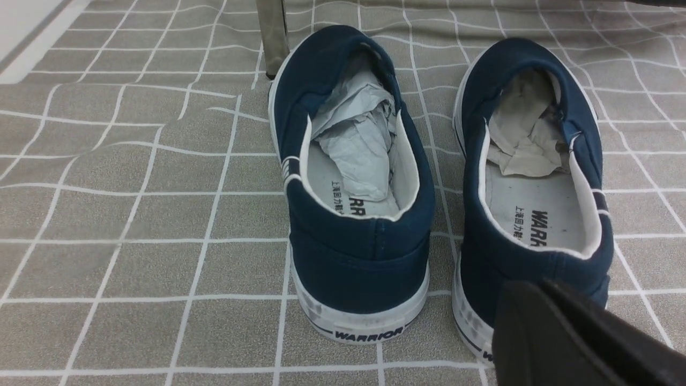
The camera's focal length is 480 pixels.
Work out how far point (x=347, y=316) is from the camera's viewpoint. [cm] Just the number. 21.1
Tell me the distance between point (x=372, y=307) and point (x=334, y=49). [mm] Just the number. 149
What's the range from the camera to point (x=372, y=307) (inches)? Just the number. 8.1
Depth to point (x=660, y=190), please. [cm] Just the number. 31.3
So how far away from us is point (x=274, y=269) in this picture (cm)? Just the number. 26.3
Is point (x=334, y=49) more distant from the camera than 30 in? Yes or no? No.
